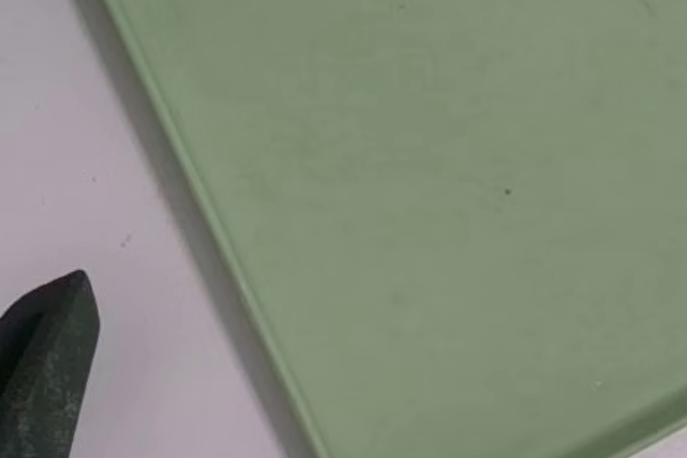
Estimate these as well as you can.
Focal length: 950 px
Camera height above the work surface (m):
0.27
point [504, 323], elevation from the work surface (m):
0.00
